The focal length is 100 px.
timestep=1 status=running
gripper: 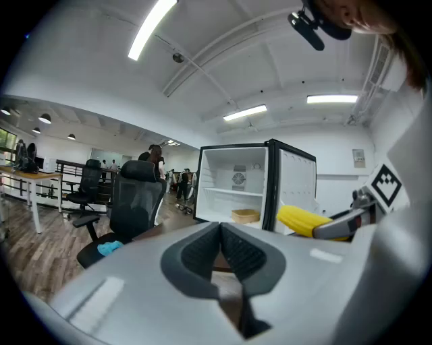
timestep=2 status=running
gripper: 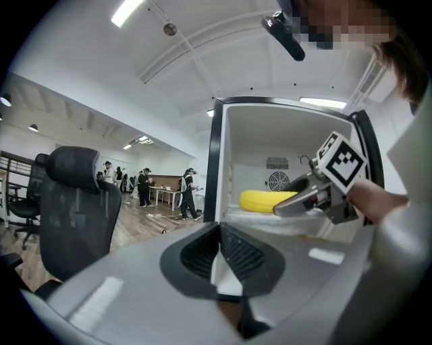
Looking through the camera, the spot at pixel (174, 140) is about 9.5 feet away.
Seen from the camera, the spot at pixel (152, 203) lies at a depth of 13.0 feet.
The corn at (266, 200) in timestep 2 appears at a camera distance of 0.7 feet.
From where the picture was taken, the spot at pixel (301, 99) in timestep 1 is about 6.2 feet away.
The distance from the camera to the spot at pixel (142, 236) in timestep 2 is 4.8 feet.
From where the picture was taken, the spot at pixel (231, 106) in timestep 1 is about 9.7 feet away.
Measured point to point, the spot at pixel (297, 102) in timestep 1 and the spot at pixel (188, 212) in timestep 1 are 11.6 feet apart.
